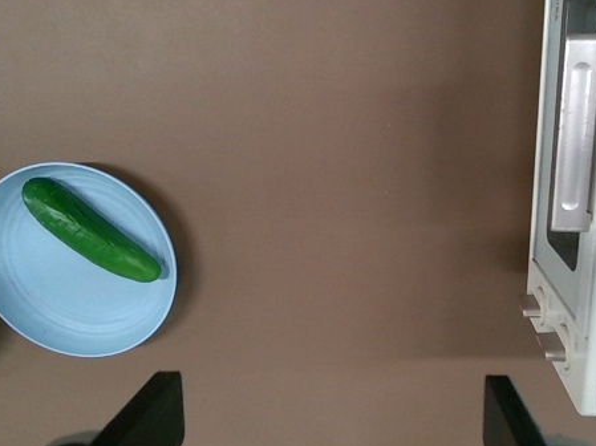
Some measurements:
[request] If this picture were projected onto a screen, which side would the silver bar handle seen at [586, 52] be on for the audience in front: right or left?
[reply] right
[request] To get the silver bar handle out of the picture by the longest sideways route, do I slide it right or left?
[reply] left
